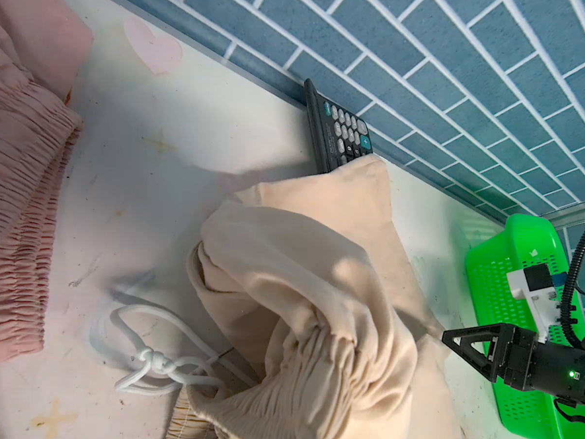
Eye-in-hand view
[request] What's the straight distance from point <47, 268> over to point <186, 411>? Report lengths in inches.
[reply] ~5.3 inches
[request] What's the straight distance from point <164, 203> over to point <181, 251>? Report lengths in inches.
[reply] ~1.7 inches
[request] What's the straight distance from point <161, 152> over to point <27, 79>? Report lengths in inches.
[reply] ~4.3 inches
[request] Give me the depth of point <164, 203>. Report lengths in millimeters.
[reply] ~298 millimeters
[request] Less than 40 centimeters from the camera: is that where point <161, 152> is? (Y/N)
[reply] Y
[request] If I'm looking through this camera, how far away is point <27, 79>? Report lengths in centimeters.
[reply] ~21.2 centimeters
